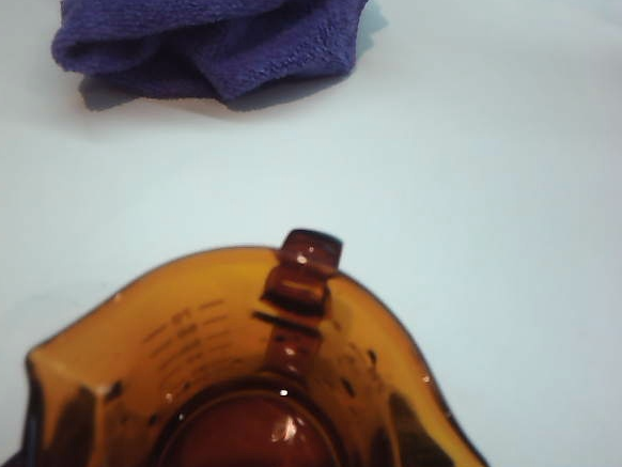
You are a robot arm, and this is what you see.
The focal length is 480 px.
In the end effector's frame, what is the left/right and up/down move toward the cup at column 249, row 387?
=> left by 0.1 centimeters, down by 2.1 centimeters
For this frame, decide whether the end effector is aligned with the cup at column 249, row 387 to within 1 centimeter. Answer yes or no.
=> no
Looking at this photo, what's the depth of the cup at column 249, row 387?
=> 12.4 centimeters
